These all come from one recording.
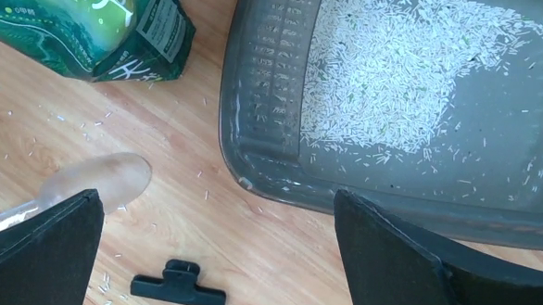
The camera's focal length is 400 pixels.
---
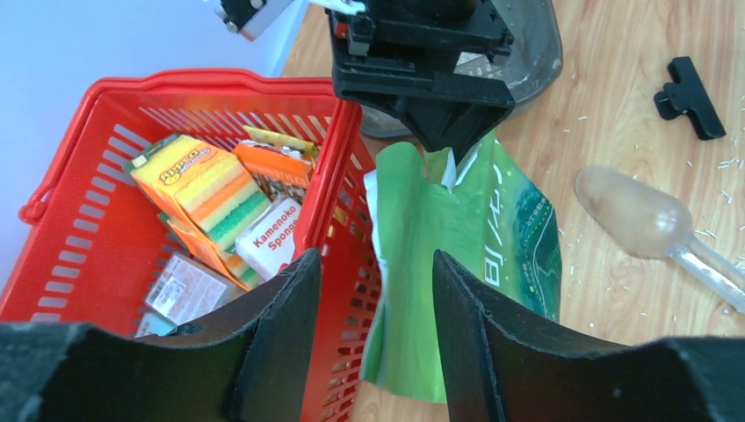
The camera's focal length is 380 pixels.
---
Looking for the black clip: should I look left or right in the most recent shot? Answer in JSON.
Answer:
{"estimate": "right"}
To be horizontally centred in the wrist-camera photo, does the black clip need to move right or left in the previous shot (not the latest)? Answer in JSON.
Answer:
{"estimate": "right"}
